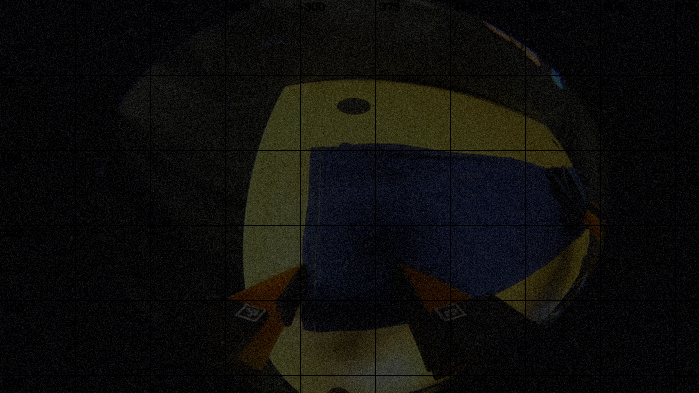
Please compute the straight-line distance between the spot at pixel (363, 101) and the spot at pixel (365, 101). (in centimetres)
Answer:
0.4 centimetres
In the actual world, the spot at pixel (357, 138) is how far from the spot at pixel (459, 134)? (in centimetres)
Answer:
17.8 centimetres
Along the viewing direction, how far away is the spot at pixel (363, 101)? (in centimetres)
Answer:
26.3 centimetres
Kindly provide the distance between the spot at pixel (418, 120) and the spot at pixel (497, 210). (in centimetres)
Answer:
19.8 centimetres
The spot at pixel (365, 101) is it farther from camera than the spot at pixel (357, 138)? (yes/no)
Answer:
yes
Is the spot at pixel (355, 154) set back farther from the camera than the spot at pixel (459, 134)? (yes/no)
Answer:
no
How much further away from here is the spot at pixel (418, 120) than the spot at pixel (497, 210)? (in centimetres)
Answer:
7.5 centimetres
